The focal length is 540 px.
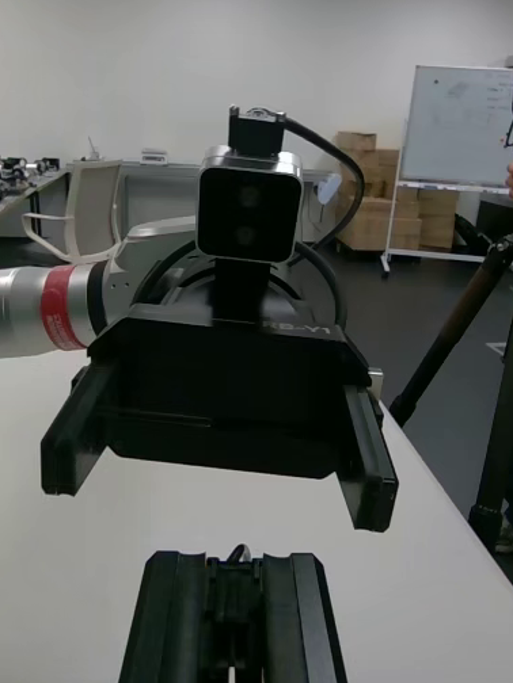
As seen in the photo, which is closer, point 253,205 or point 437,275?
point 253,205

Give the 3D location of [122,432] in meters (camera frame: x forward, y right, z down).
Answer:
(0.230, -0.057, 0.039)

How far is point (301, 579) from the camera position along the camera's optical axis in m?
0.091

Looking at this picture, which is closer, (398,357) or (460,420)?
(460,420)

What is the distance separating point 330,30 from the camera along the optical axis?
4.683m

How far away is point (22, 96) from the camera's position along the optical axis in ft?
14.911

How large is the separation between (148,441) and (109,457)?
1.877 feet

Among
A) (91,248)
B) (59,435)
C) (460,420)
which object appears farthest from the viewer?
(91,248)

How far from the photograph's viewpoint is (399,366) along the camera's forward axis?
3.000 metres

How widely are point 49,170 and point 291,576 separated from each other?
4.976 meters

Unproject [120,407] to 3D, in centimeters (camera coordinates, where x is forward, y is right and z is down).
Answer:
(22.6, -5.8, 2.8)

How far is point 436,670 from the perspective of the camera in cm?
50.1

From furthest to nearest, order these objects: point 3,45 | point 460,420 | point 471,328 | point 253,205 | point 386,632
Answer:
point 3,45, point 471,328, point 460,420, point 386,632, point 253,205

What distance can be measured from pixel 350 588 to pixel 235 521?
0.156 meters

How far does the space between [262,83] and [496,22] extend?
2287 millimetres

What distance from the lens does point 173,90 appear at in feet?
15.373

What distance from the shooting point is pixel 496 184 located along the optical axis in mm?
4266

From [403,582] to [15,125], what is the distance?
5.159m

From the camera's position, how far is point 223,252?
225 mm

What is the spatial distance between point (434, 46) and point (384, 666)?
18.202 feet

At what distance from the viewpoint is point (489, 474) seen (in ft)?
3.035

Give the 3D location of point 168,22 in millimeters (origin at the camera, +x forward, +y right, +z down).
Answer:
(4481, -768, -2809)

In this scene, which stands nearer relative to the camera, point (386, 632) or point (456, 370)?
point (386, 632)
